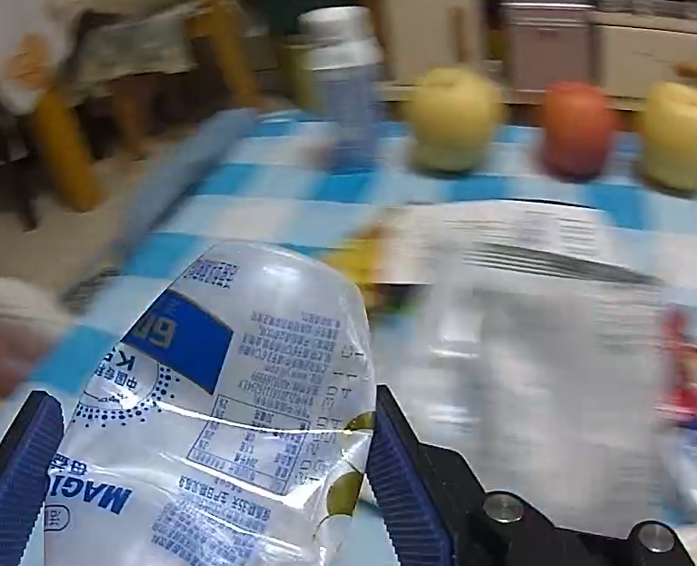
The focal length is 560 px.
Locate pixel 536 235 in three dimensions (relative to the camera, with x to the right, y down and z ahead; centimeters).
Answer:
(10.3, -2.4, 29.2)

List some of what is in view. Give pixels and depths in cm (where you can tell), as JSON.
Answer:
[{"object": "crumpled clear plastic bag", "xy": [221, 457]}, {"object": "red apple", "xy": [580, 125], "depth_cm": 39.3}, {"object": "milk bottle", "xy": [348, 84], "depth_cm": 41.8}]

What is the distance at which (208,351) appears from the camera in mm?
109

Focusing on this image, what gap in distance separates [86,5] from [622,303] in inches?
51.15

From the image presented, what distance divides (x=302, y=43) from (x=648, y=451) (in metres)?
1.531

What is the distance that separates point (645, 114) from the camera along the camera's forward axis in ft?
1.260

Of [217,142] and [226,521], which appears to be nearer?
[226,521]

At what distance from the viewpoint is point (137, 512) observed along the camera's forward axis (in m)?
0.092

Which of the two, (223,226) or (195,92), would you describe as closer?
(223,226)

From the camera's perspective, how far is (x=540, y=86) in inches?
51.00

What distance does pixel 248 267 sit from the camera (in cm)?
11.8

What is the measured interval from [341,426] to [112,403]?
0.045 meters

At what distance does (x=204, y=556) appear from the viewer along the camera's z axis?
3.60 inches

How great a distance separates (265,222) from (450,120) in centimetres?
16.5

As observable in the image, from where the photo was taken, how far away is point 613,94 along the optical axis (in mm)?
1248

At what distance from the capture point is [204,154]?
522mm

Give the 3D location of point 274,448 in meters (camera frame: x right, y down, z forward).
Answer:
(-0.013, 0.032, 0.104)

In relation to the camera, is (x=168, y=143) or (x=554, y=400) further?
(x=168, y=143)
